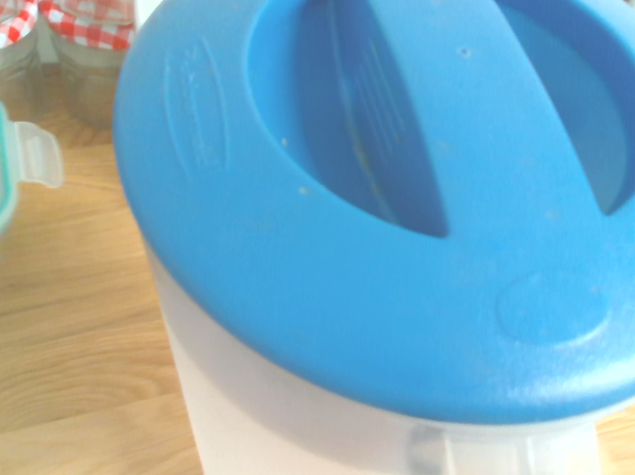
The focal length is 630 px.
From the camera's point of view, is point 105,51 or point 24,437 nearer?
point 24,437

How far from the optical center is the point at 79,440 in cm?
36.5

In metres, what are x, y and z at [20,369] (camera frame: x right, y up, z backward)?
(-0.176, -0.079, -0.379)

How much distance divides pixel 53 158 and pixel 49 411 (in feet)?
0.512

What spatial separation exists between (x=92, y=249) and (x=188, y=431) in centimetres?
14.3

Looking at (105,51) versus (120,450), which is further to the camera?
(105,51)

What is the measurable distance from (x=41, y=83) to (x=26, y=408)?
0.806 feet

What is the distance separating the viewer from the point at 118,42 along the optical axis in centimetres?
44.4

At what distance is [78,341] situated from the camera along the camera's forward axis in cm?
39.7

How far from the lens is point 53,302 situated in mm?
407

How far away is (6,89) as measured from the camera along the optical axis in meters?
0.446

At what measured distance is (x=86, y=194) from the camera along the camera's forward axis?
0.458m

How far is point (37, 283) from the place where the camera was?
41.2 cm

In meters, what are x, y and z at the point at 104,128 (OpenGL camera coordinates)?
(-0.165, 0.085, -0.493)

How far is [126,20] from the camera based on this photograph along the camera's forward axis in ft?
1.433

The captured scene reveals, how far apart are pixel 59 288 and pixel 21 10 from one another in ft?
0.592

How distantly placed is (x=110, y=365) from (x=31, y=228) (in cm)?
11.6

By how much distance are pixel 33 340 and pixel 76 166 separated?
0.140 meters

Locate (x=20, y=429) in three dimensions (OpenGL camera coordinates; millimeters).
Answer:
(-168, -109, -361)

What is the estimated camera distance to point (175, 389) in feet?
1.291
